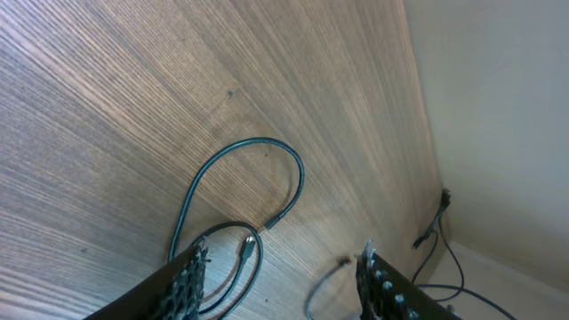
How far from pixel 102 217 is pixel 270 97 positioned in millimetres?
190

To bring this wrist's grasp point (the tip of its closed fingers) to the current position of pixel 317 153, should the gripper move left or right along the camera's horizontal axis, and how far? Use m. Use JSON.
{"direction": "right", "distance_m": 0.044}

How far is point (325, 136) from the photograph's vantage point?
386 mm

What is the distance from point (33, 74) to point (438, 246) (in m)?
1.005

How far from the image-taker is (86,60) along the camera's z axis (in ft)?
0.646

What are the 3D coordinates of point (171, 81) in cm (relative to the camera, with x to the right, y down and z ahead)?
(-9.4, -6.6, 23.7)

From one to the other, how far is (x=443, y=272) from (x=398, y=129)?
0.677 meters

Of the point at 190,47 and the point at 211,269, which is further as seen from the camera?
the point at 211,269

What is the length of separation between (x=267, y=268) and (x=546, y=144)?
483 millimetres

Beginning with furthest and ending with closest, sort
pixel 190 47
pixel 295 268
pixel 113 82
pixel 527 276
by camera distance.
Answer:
pixel 527 276, pixel 295 268, pixel 190 47, pixel 113 82

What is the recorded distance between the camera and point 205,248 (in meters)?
0.306

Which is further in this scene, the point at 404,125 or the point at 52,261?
the point at 404,125

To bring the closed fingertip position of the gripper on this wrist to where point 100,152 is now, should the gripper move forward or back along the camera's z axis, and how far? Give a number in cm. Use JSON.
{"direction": "forward", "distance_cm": 12.2}

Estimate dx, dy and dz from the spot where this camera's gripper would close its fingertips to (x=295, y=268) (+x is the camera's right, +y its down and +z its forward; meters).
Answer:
(0.016, 0.126, 0.331)

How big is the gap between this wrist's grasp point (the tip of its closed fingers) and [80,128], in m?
0.192

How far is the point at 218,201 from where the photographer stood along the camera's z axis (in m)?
0.302

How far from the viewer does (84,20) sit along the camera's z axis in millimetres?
190

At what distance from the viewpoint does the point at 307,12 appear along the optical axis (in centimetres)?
30.9

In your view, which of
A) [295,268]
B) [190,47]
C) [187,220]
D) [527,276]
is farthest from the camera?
[527,276]

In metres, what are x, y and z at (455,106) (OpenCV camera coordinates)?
(0.306, -0.098, 0.515)

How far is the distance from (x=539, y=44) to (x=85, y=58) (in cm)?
48.5

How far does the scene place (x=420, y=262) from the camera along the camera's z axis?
0.808 m

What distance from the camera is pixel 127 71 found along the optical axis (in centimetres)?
21.5

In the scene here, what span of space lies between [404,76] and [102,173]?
1.473 ft

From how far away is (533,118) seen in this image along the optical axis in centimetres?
43.9

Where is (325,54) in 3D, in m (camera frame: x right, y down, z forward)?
(0.048, -0.127, 0.344)
